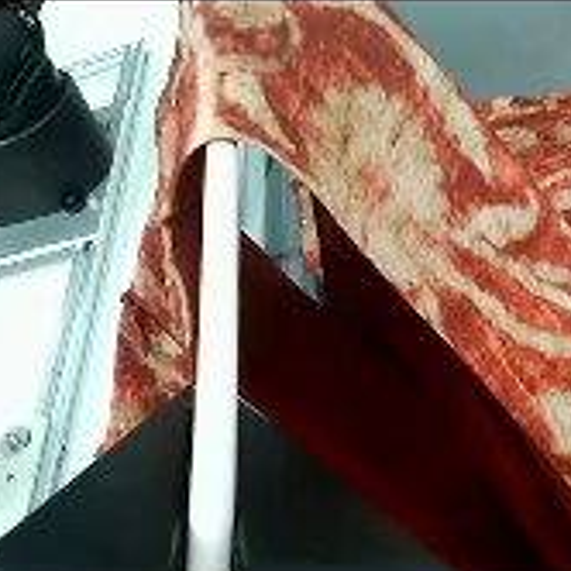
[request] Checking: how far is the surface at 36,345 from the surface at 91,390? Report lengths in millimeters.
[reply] 74 mm
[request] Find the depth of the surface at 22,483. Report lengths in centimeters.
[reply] 44.4 cm
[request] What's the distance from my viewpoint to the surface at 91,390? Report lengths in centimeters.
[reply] 48.4 cm
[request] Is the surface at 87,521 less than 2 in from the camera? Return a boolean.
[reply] False
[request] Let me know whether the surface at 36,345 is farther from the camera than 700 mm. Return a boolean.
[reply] False
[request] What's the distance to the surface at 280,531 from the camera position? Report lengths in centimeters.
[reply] 10.3 cm
